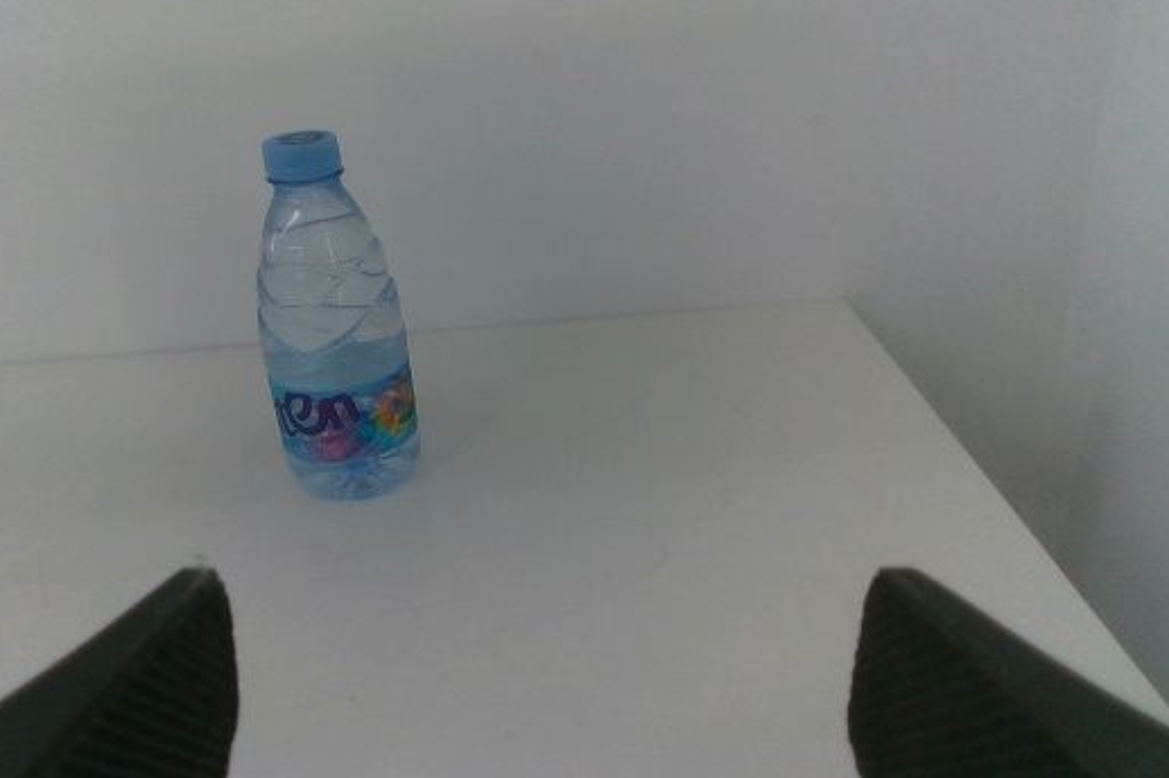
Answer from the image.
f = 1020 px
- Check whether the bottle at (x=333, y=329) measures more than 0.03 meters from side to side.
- yep
